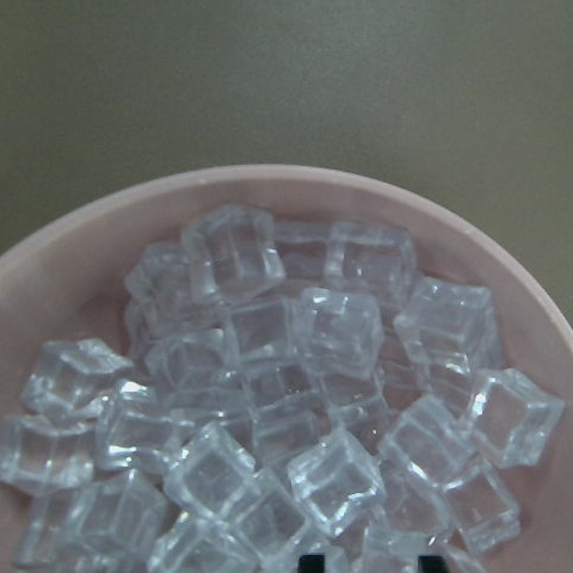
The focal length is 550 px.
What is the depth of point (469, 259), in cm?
17.5
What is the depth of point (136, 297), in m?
0.176
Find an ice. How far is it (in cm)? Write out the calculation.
Pixel: (512, 417)
Endpoints: (488, 457), (527, 377)
Size in pixels = √((527 − 488)² + (457 − 377)²) = 89 px
True size ≈ 3.1 cm
Depth = focal length × true size / size in pixels = 550 × 3.1 / 89 = 19.2 cm
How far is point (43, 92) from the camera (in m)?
0.217
